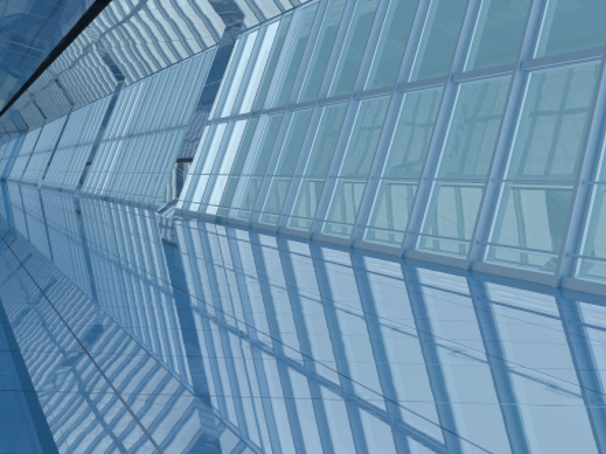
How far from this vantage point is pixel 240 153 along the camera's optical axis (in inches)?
1693

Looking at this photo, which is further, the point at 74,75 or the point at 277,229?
the point at 74,75

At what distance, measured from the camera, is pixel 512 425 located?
14.7 feet

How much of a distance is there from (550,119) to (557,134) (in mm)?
465

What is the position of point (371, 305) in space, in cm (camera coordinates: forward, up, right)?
(863, -48, 45)

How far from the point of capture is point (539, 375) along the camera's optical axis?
578 centimetres

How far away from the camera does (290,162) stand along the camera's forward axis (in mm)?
38074

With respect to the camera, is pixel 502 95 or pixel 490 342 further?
pixel 502 95

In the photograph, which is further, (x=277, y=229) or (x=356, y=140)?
(x=356, y=140)

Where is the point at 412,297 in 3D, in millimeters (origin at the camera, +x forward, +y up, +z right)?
(9556, -469, 809)

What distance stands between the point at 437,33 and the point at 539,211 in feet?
18.9

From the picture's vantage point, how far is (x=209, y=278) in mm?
10074

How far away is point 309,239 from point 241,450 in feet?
50.4

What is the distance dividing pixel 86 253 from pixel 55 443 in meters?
8.63

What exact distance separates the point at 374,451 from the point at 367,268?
29.2 feet

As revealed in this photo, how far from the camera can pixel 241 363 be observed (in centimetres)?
548

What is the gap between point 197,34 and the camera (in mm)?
29157

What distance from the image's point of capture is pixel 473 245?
13773 mm

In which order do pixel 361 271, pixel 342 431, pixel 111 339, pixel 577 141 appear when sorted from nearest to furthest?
pixel 342 431 < pixel 111 339 < pixel 361 271 < pixel 577 141

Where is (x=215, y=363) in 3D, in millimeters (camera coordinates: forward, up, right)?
(5426, -531, -375)

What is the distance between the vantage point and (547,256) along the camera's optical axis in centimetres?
3603

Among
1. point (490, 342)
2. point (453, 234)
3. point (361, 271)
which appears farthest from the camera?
point (453, 234)

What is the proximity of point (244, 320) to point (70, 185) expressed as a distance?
5274 centimetres
